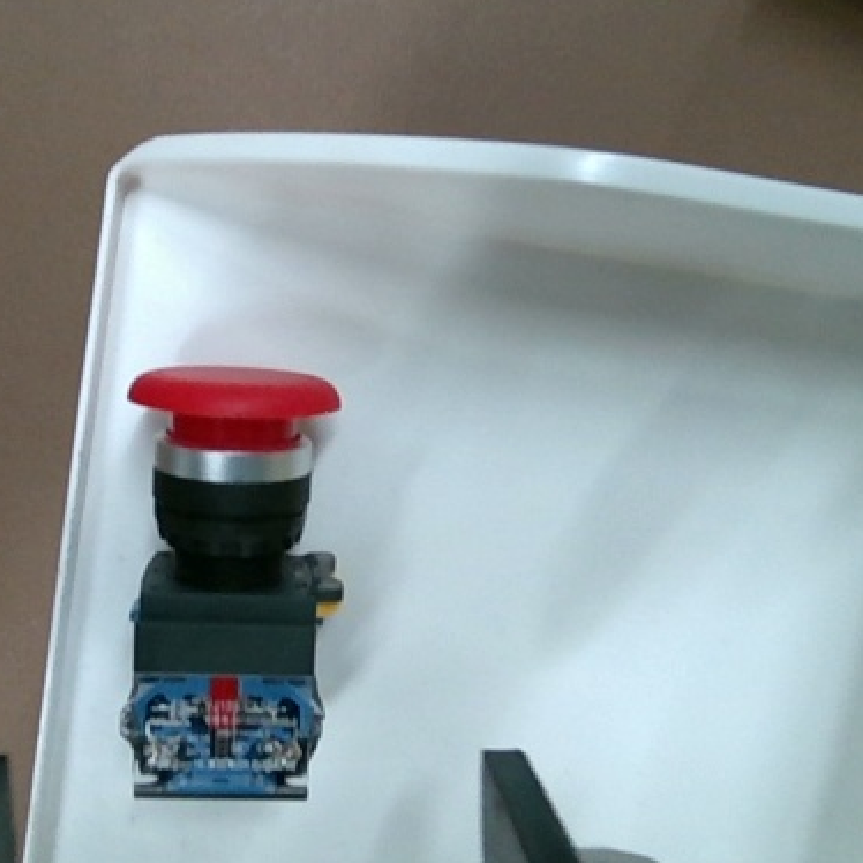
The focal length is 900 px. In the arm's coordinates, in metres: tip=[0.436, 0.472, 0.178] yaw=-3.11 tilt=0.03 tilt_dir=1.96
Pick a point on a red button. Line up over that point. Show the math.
Red button: at (227, 587)
Where the gripper would land: (247, 763)
Offset right in the image ≈ -0.003 m
Offset up in the image ≈ 0.034 m
Image right, in the arm's axes = (cos(yaw), sin(yaw)) = (cos(-3.11), sin(-3.11)) = (-1.000, -0.032)
Image up, in the arm's axes = (-sin(yaw), cos(yaw)) = (0.032, -1.000)
Move = offset right · image right + offset up · image up = -0.003 · (-1.000, -0.032) + 0.034 · (0.032, -1.000) = (0.004, -0.034) m
Target = tip + move = (0.436, 0.472) + (0.004, -0.034) = (0.440, 0.438) m
Length of the move = √(0.004² + (-0.034)²) = 0.034 m
Lined up before moving (within 0.02 m)? 0.034 ≥ 0.02, so no
